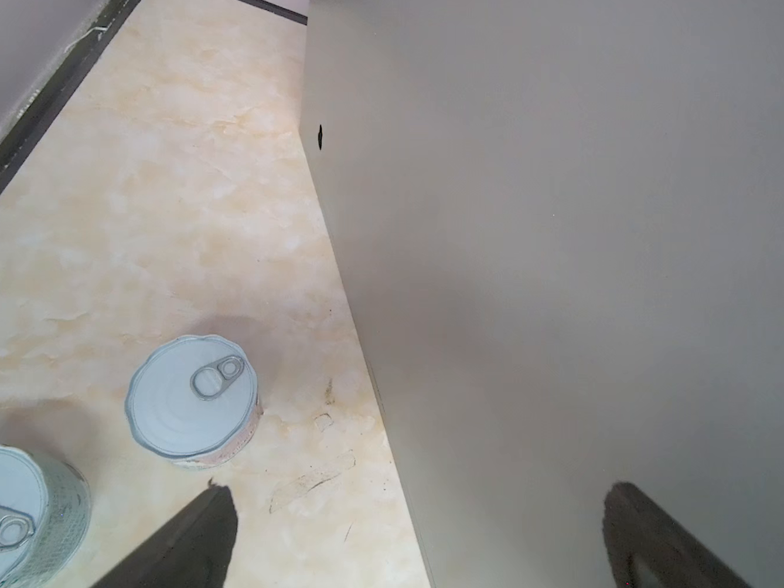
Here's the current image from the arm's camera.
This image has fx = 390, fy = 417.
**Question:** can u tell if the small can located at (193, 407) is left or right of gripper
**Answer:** left

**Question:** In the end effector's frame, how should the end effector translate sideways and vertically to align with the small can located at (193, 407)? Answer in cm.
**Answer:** left 13.7 cm, then down 8.5 cm

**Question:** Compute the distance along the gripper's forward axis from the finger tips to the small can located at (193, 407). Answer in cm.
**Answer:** 12.7 cm

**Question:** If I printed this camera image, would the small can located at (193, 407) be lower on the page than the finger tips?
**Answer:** no

